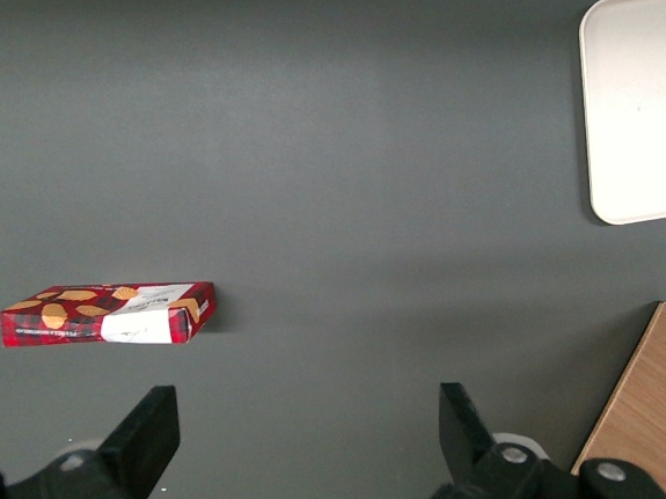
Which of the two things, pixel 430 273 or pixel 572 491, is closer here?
pixel 572 491

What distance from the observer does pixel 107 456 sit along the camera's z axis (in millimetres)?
104

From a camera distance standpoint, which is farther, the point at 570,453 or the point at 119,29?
the point at 570,453

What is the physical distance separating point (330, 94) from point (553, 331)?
1.348ft

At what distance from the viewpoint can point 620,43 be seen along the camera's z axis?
1.707 ft

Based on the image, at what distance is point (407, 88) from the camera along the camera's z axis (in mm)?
532

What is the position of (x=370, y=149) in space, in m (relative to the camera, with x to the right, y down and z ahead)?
(0.045, -0.121, 0.544)

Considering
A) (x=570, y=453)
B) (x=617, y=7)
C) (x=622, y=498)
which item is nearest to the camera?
(x=622, y=498)

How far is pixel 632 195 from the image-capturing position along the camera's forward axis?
0.545m

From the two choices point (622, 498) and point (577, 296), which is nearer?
point (622, 498)

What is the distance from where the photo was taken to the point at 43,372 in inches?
23.40

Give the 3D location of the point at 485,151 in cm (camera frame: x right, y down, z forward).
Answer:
(18.6, -12.0, 54.2)

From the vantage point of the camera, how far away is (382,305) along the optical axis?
575mm

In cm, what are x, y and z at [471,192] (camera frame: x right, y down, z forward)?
(17.1, -7.0, 55.0)

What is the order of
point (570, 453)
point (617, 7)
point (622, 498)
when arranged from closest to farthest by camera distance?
point (622, 498) < point (617, 7) < point (570, 453)

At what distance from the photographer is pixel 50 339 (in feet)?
1.533

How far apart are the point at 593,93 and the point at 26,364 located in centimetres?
79.3

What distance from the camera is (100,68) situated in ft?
1.762

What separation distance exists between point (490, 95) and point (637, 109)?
179mm

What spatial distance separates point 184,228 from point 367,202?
23.0 cm

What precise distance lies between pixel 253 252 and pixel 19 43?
1.221 ft

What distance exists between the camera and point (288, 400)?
0.598m

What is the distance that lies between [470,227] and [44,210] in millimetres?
532
